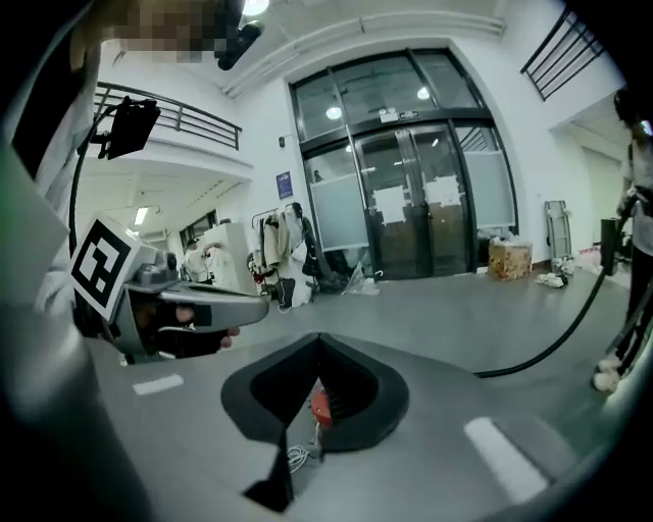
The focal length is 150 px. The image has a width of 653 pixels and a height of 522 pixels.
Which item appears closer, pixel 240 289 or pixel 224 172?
pixel 224 172

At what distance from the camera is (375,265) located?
96.56 inches

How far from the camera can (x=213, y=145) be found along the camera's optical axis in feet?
6.006

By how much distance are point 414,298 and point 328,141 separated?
2.713 metres

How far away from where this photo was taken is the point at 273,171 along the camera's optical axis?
95.37 inches

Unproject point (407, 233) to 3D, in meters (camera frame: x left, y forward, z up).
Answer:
(-1.283, 2.181, 0.355)

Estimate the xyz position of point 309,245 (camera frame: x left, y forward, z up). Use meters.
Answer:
(0.211, 2.279, 0.178)

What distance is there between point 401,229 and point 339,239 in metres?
1.029

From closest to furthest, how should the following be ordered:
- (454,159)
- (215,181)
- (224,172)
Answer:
(454,159), (224,172), (215,181)

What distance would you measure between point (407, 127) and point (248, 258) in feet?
11.197

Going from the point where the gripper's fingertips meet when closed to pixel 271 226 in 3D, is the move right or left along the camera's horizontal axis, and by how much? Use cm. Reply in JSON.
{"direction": "left", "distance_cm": 80.5}

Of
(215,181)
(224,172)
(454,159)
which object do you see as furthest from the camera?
(215,181)

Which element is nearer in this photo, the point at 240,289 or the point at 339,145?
the point at 339,145

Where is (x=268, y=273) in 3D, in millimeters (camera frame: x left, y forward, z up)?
(1012, 2740, -307)

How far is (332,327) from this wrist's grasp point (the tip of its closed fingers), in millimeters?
1556

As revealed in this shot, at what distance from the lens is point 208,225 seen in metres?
3.987

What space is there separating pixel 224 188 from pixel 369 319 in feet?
12.206

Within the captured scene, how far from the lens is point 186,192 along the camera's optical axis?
274.6 centimetres

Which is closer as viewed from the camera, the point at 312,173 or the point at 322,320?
the point at 322,320

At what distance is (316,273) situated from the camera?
228.8cm

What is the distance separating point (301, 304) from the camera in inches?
85.83

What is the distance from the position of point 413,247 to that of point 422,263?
0.994 feet

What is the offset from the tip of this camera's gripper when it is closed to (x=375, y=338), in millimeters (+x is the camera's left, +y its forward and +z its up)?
(-457, 1099, -656)

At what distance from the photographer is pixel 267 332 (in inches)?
61.97

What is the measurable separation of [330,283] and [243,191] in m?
2.471

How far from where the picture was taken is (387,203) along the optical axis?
2.201 meters

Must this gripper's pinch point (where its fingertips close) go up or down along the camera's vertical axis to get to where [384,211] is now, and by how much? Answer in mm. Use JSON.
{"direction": "up", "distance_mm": 760}
